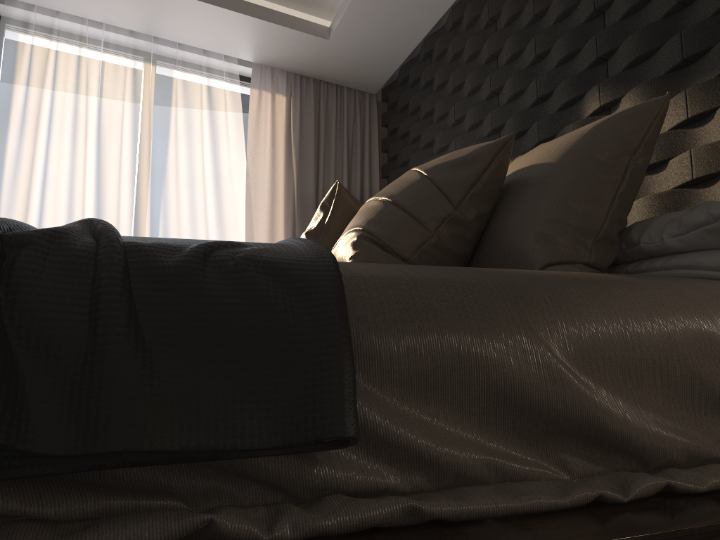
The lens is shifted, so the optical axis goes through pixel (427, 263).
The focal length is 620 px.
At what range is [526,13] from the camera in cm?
288

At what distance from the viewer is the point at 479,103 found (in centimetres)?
324

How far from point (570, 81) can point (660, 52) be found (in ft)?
1.53

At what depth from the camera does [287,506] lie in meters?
0.65

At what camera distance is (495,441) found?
0.81 meters

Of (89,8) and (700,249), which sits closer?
(700,249)

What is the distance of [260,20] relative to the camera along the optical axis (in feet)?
12.3

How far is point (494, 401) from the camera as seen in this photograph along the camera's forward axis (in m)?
0.80

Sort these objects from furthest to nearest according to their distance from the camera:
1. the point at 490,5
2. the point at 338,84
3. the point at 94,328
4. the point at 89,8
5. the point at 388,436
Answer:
1. the point at 338,84
2. the point at 89,8
3. the point at 490,5
4. the point at 388,436
5. the point at 94,328

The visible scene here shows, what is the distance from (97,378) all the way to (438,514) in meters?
0.37

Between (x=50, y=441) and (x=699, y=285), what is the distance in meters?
0.99

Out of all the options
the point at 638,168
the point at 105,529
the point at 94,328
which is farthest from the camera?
the point at 638,168

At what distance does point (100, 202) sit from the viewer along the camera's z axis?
3.61 meters

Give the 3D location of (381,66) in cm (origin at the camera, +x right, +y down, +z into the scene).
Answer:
(-32, -138, 432)

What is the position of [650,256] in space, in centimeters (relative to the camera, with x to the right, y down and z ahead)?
(54, -2, 150)

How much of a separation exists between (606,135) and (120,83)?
3.31 metres

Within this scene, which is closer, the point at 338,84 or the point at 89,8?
the point at 89,8

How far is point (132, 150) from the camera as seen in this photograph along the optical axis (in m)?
3.80

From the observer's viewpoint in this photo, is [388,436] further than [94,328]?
Yes

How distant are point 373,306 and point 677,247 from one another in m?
0.88

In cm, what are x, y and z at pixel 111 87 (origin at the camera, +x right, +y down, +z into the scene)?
(-190, -106, 372)

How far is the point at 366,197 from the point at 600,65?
2.44m

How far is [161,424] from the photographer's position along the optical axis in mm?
586
